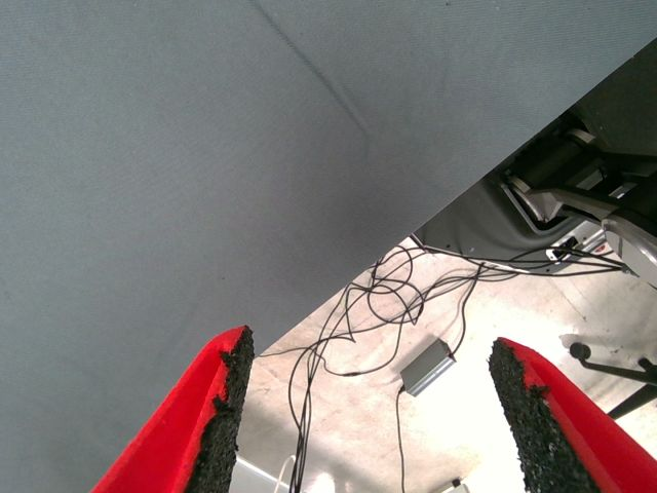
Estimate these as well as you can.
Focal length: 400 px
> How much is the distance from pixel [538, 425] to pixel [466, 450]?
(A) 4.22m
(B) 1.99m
B
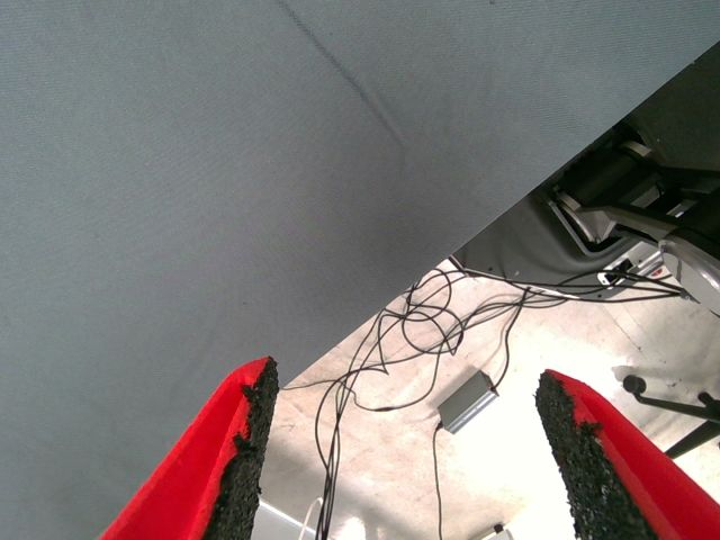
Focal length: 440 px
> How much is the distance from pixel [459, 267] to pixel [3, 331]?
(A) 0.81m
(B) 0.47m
A
